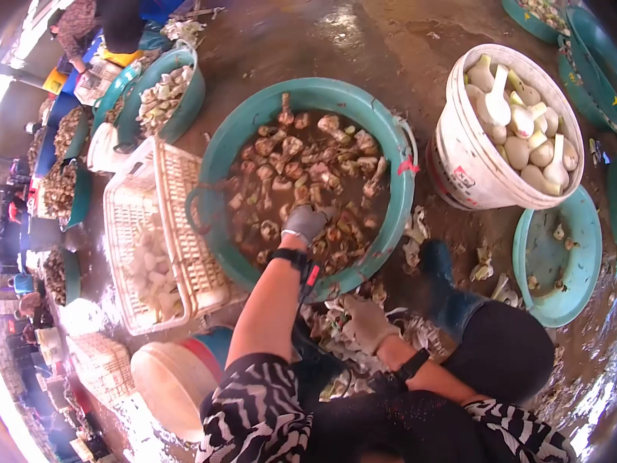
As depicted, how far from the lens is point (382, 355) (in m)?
0.338

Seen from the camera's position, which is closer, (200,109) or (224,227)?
(224,227)

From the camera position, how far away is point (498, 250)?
516 mm

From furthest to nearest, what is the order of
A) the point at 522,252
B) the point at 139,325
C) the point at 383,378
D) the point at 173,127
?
the point at 173,127 > the point at 139,325 > the point at 522,252 > the point at 383,378

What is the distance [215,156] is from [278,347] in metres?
0.523

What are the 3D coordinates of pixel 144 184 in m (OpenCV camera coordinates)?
(-0.634, -0.189, 0.750)

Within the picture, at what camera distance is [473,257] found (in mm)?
535

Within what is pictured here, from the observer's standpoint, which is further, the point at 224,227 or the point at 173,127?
the point at 173,127

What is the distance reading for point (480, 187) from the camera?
350 millimetres

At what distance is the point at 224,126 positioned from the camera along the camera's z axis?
57.5 cm

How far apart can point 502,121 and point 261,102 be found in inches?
21.94

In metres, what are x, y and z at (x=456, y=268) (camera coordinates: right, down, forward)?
(0.409, 0.100, 0.558)

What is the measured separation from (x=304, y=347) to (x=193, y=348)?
308mm

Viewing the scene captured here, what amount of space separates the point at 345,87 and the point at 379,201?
0.284m

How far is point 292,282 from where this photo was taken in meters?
0.379

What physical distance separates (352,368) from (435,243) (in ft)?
1.371

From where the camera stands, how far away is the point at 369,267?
458 millimetres

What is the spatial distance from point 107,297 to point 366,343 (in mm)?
1453

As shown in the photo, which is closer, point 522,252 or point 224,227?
point 522,252

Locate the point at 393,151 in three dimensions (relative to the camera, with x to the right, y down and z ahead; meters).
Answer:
(0.185, -0.175, 0.475)

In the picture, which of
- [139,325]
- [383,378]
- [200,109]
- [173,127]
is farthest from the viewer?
[200,109]

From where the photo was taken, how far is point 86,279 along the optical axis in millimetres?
1095

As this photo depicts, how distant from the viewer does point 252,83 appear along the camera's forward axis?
775 mm
